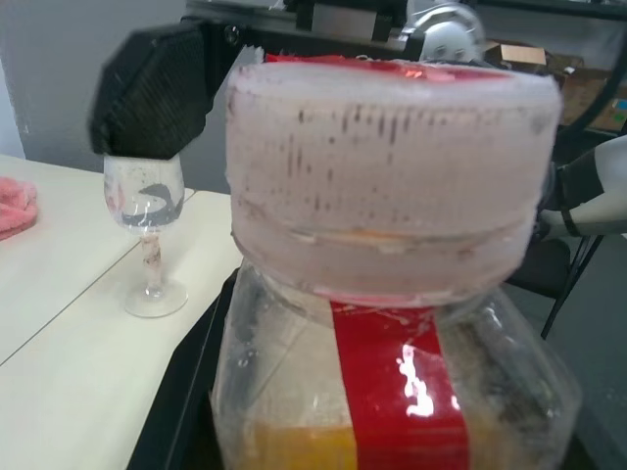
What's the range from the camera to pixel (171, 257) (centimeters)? 45.1 centimeters
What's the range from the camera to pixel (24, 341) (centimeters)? 32.7 centimeters
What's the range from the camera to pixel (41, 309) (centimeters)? 36.0 centimeters
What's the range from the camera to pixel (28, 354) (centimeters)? 31.5 centimeters
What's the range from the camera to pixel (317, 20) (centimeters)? 10.1 centimeters
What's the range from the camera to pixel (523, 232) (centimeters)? 6.4 centimeters
